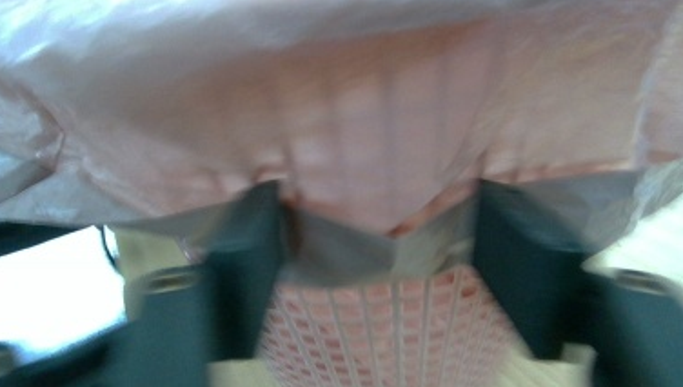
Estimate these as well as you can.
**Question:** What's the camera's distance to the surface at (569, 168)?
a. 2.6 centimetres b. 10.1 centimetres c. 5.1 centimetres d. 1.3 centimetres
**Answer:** b

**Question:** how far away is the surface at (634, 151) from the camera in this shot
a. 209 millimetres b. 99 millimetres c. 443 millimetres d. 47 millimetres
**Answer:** b

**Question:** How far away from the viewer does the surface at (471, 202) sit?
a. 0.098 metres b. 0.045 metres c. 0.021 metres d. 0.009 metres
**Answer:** a

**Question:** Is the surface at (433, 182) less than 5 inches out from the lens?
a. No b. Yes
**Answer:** b

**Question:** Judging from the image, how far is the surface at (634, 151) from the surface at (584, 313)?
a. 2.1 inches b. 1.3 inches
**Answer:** a

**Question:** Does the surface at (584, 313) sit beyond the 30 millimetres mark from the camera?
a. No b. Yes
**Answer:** b

